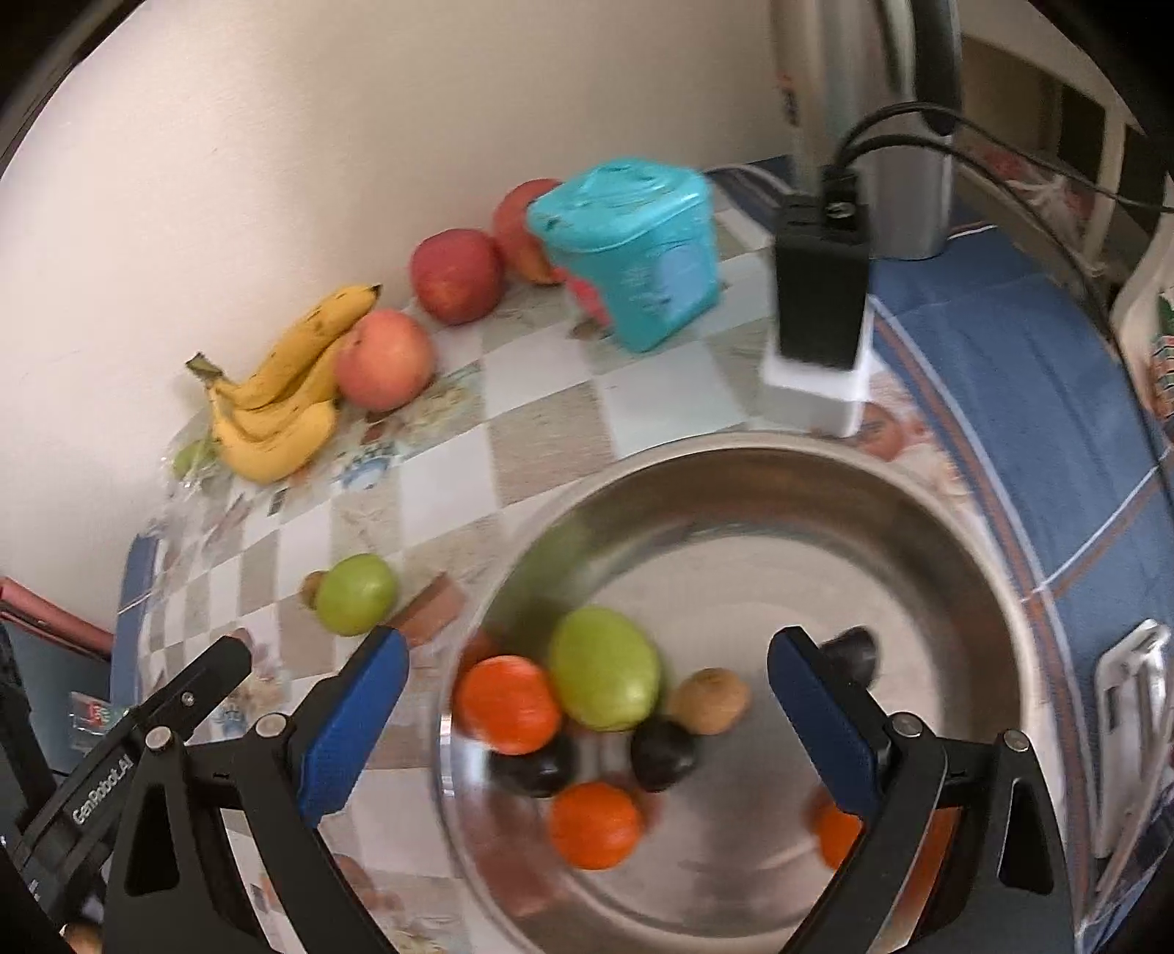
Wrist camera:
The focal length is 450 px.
[request] Scanning the photo from its left edge to its right, does the centre come after or before the black adapter?
A: after B: before
[reply] B
[request] The black adapter would fall on which page of a book spread, right or left, if the image is printed as-is?
A: right B: left
[reply] A
